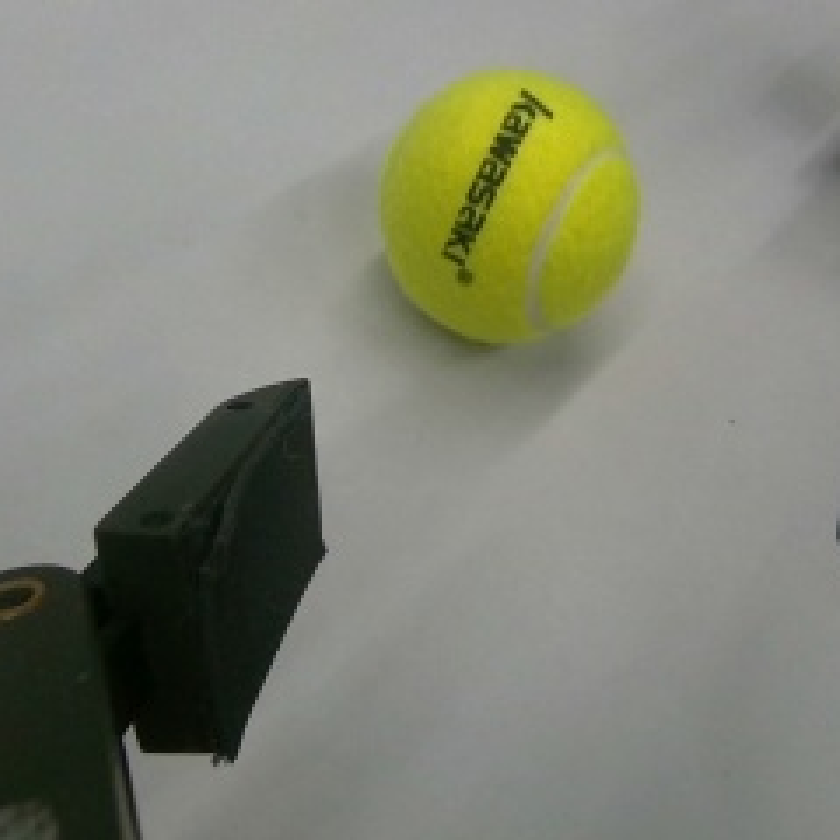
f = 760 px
The estimated width of the tennis ball at (505, 183) is six centimetres.
The tennis ball at (505, 183) is at a depth of sixteen centimetres.
